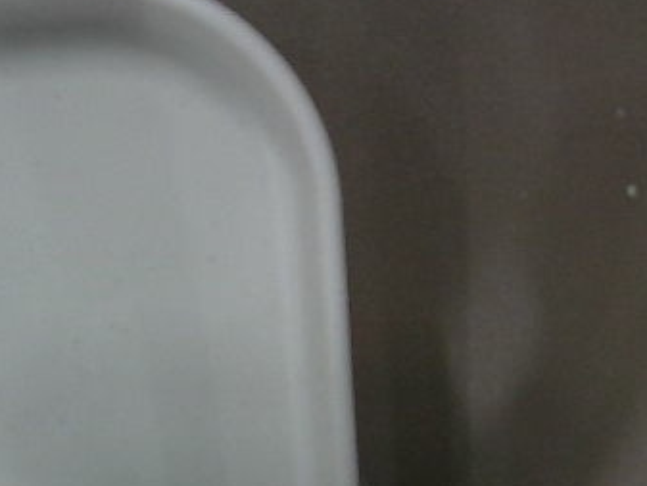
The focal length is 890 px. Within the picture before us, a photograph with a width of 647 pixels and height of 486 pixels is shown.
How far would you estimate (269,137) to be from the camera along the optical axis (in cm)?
13.2

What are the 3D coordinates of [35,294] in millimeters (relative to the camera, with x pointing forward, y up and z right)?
(135, -8, -45)

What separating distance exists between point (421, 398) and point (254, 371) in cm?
2.8

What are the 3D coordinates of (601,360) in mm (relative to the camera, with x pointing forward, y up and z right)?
(147, -19, 45)

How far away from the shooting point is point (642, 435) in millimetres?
152

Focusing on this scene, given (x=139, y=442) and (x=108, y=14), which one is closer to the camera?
(x=108, y=14)

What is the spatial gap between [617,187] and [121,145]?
75 mm

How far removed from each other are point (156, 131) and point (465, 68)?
0.046 metres

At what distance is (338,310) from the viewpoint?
5.50 inches

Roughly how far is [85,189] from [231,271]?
1.00 inches

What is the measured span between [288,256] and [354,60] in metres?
0.031

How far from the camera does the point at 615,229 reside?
0.462 feet

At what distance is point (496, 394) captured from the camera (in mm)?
147

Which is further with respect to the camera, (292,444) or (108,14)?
(292,444)

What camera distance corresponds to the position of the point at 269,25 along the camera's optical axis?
0.420 ft

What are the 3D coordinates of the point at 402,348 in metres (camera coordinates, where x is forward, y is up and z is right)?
(0.144, -0.017, 0.013)

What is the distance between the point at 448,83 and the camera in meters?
0.132

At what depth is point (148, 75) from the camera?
0.128m

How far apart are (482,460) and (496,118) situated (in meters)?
0.057

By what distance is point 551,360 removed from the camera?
5.76 inches
